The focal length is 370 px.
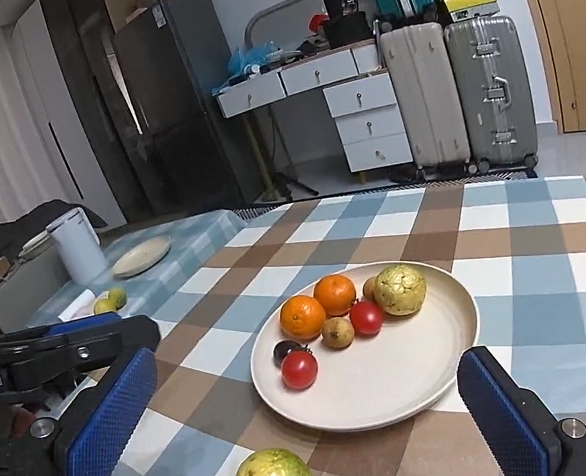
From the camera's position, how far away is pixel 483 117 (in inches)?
59.11

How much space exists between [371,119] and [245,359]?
165.6cm

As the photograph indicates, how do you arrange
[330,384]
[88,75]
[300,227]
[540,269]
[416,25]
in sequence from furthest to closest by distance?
[88,75] → [416,25] → [300,227] → [540,269] → [330,384]

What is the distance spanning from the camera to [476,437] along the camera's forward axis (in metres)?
0.195

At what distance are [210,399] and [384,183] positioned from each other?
1.778 metres

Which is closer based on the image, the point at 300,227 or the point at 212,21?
the point at 300,227

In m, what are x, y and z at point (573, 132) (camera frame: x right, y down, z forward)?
(1.744, -0.680, 1.736)

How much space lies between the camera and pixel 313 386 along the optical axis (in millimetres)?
290

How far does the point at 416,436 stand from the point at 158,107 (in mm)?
2473

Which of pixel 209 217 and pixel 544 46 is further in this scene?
pixel 544 46

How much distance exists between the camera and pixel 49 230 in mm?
1019

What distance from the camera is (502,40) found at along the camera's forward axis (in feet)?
4.172

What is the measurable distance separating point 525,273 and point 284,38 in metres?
2.300

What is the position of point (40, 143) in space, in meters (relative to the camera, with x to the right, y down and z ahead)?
(-2.559, -0.971, 2.989)

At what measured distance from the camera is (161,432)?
293 millimetres

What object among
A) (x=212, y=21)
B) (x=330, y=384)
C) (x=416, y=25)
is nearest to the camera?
(x=330, y=384)

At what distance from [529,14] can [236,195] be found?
7.150 feet

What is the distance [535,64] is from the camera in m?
1.648

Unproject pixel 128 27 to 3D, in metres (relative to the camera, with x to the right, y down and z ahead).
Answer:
(-1.107, -1.407, 1.971)

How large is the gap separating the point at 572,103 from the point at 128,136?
10.308ft

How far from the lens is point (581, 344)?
21.4 centimetres

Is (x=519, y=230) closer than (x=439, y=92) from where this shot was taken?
Yes

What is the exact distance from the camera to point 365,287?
357 mm
